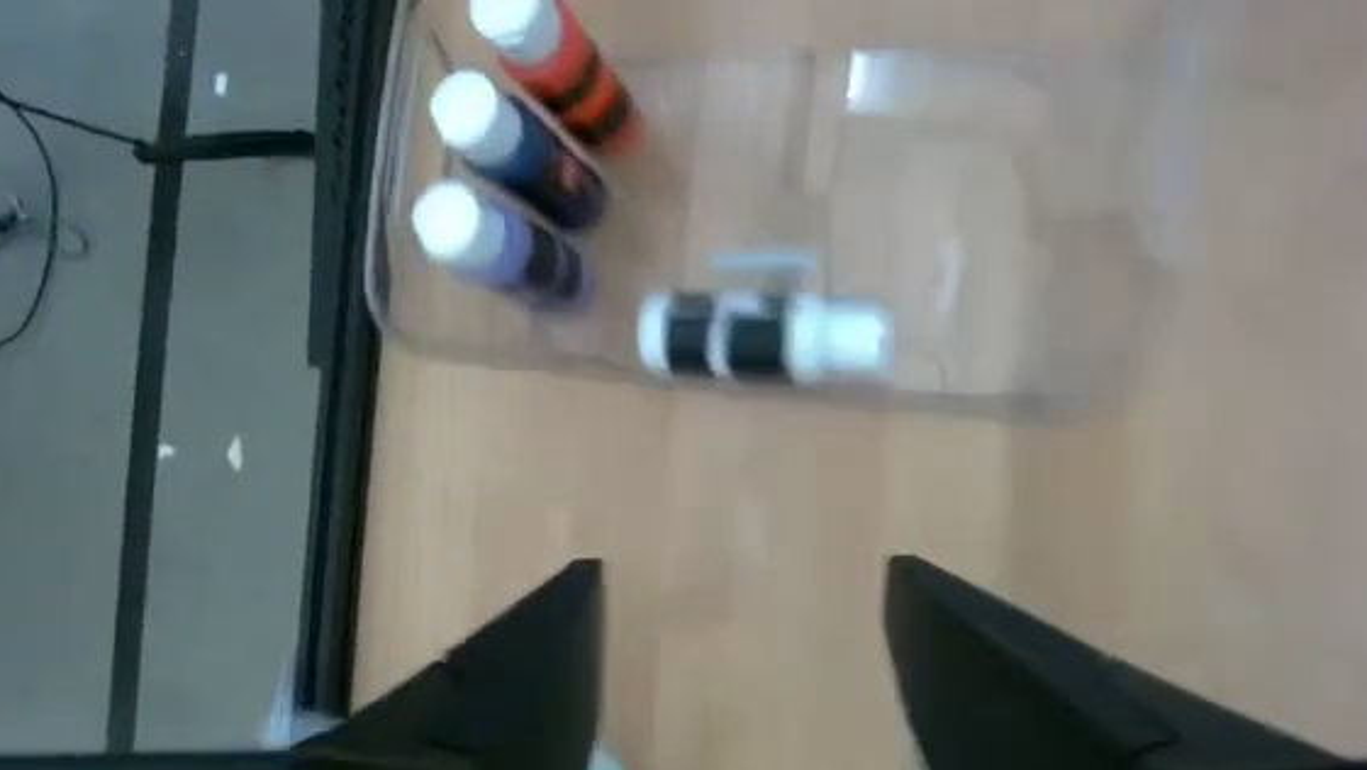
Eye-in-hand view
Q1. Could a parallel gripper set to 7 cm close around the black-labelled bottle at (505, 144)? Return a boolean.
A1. True

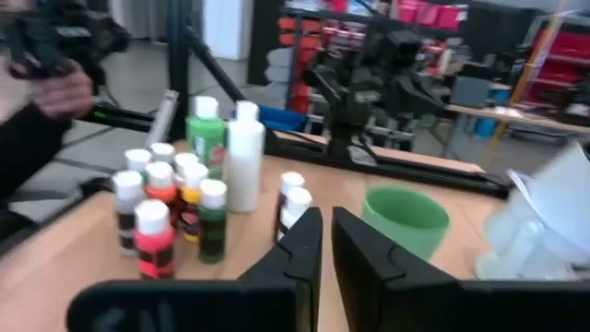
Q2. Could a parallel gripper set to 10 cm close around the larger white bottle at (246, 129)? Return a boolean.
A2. True

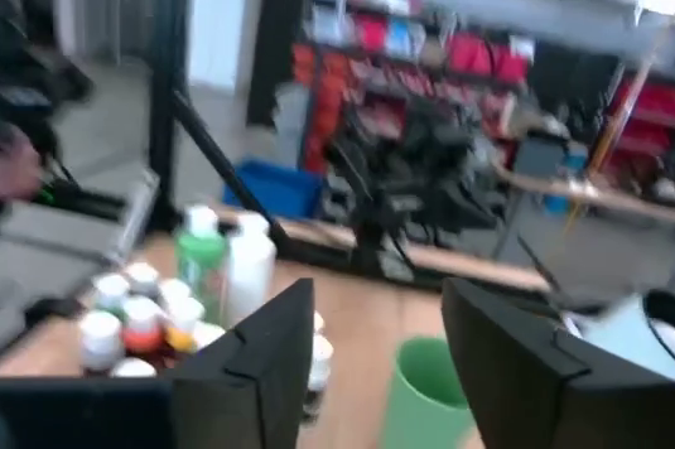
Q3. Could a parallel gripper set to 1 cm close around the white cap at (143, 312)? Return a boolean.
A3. False

